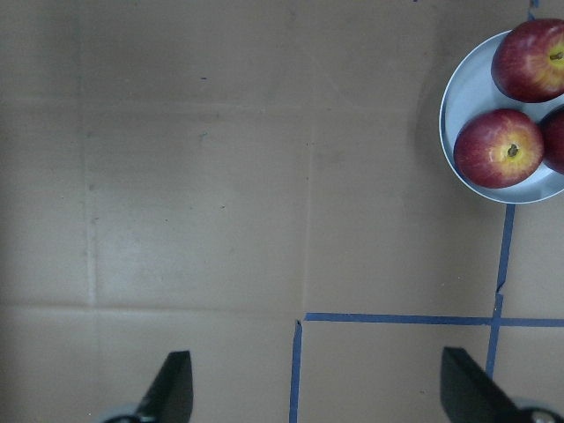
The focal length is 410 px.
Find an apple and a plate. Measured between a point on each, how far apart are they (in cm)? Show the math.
Apple: at (500, 144), depth ≈ 39.1 cm
Plate: at (472, 94), depth ≈ 44.4 cm
Difference in the image plane ≈ 6.3 cm
Depth difference = 44.4 - 39.1 = 5.3 cm
Total distance = √(difference in the image plane² + depth difference²) = √(6.3² + 5.3²) = 8.2 cm
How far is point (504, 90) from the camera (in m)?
0.414
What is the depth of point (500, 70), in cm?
40.4
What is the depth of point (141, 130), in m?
0.450
